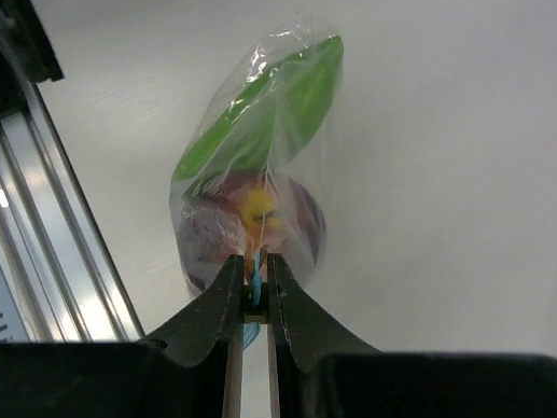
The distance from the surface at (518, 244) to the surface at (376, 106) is 19.2 centimetres.
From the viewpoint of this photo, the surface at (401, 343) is 38.9 centimetres away.
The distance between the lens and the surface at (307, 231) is 19.1 centimetres.
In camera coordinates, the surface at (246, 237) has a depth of 17.0 centimetres.
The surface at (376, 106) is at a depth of 42.7 centimetres.
